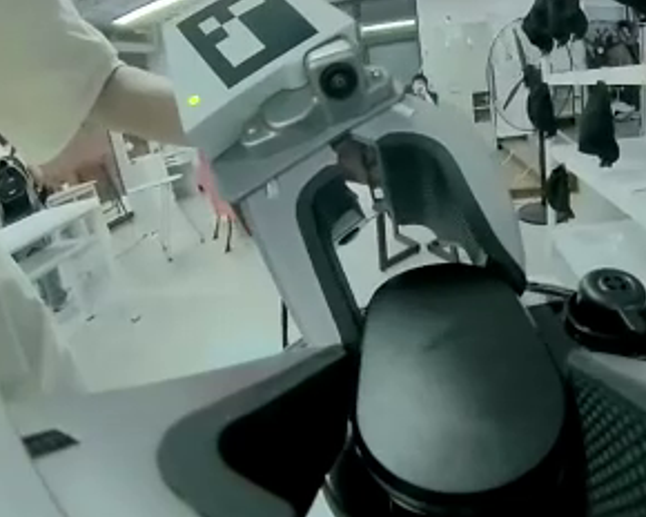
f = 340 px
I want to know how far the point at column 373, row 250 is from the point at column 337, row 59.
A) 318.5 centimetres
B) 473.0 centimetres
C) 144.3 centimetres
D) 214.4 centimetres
D) 214.4 centimetres

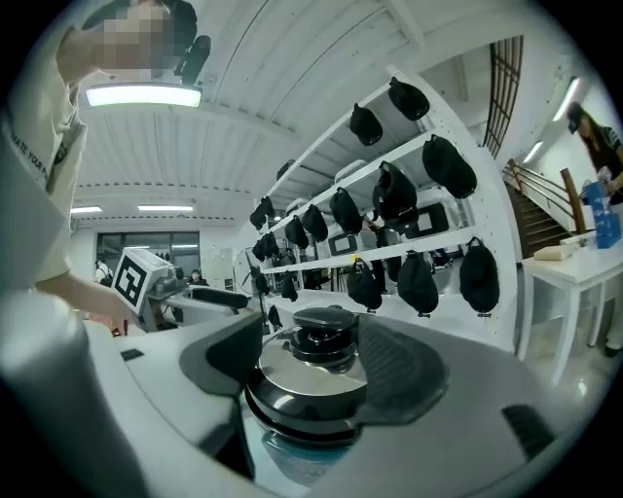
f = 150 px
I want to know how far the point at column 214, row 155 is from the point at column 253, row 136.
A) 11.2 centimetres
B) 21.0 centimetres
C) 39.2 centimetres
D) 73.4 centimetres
D) 73.4 centimetres

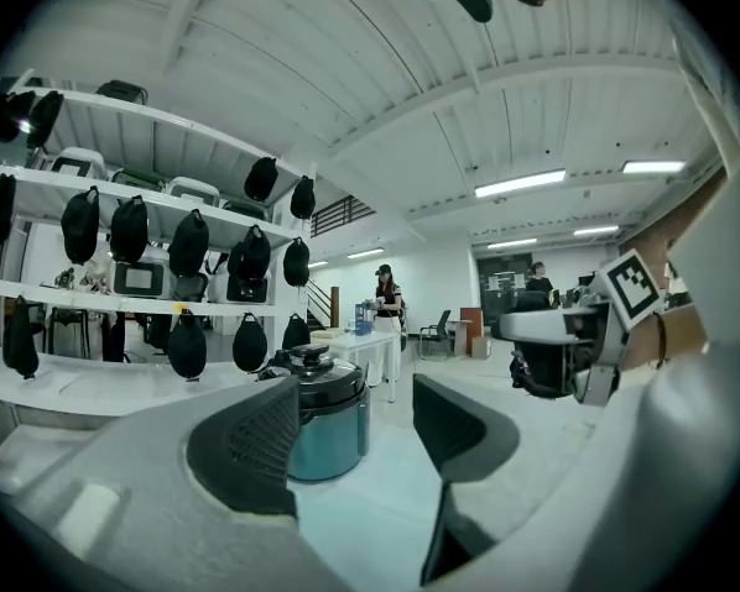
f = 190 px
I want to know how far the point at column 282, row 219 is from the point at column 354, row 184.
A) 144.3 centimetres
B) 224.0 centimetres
A) 144.3 centimetres

